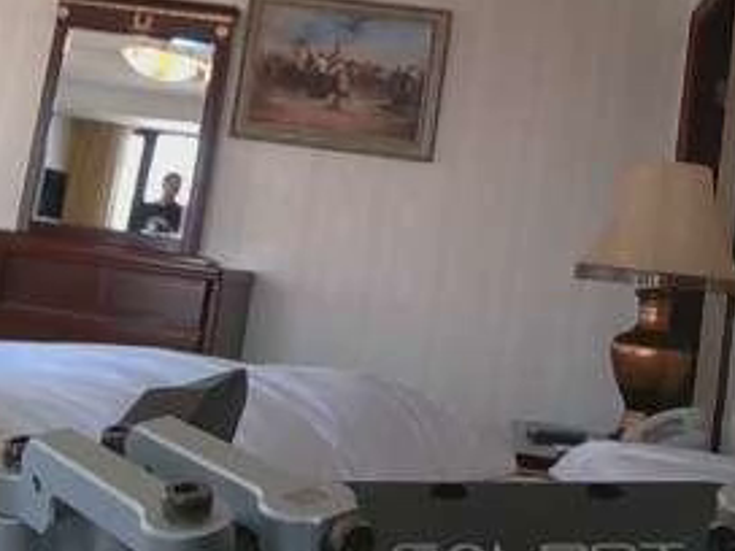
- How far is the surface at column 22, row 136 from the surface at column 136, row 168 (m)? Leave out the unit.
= 0.49
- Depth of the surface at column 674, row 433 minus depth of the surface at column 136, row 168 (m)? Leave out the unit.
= -1.83
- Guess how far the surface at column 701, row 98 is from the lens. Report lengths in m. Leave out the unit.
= 3.80
